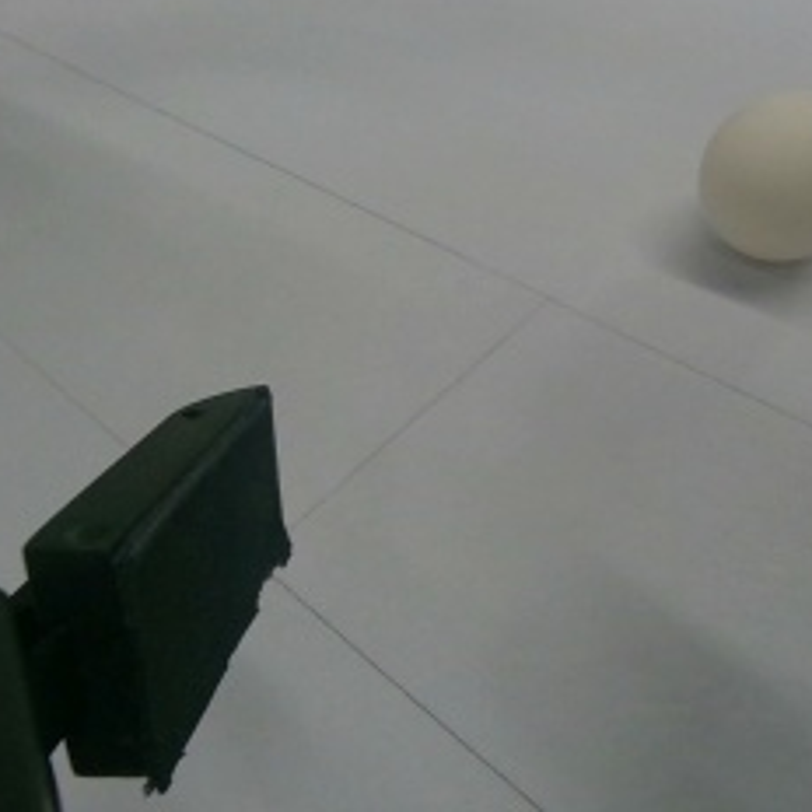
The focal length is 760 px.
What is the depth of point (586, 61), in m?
0.27
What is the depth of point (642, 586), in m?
0.14
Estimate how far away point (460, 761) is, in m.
0.12
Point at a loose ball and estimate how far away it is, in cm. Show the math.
Location: (785, 173)
Endpoints: (785, 92), (785, 260)
Size in the image = 260 - 92 = 168 px
Physical size: about 3.8 cm
Depth = focal length * physical size / size in the image = 760 * 3.8 / 168 = 17.2 cm
